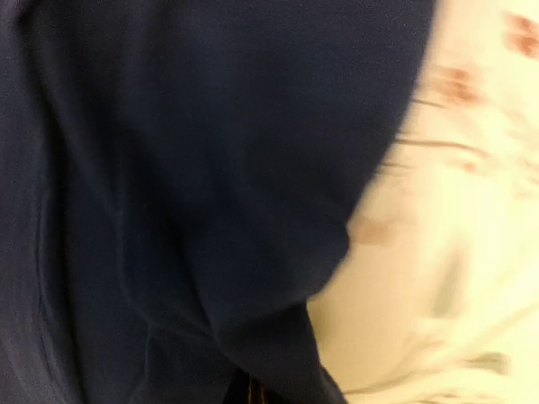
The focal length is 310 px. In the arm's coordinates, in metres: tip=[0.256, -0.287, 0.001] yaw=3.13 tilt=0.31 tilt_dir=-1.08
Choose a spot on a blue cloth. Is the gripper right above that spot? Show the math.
Blue cloth: at (175, 155)
Where the gripper would land: (258, 360)
Gap right in the picture: about -0.026 m
Gap up in the picture: about 0.069 m
Picture right, in the arm's axes = (cos(yaw), sin(yaw)) = (cos(3.13), sin(3.13)) = (-1.000, 0.012)
Picture up, in the arm's axes = (-sin(yaw), cos(yaw)) = (-0.012, -1.000)
Move = gap right * picture right + gap up * picture up = -0.026 * (-1.000, 0.012) + 0.069 * (-0.012, -1.000) = (0.025, -0.069) m
Target = tip + move = (0.256, -0.287) + (0.025, -0.069) = (0.281, -0.356) m
Distance to move = sqrt(0.025^2 + (-0.069)^2) = 0.073 m
Lined up (within 0.02 m)? 0.073 >= 0.02, so no
